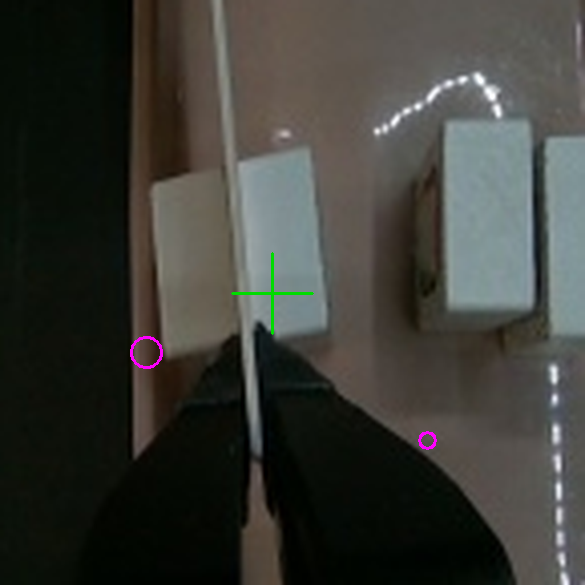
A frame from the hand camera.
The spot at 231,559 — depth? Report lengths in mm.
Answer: 74 millimeters.
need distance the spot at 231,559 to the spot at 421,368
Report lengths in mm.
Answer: 133 millimeters.
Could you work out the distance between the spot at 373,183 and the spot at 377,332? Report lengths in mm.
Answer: 36 millimeters.
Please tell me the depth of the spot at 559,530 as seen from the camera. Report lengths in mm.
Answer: 193 millimeters.
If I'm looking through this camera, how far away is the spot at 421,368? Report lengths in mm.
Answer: 198 millimeters.
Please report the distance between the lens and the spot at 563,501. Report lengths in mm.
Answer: 194 millimeters.
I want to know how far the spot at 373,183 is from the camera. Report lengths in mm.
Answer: 205 millimeters.
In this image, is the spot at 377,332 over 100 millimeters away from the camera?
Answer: Yes.
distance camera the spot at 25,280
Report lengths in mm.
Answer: 202 millimeters.
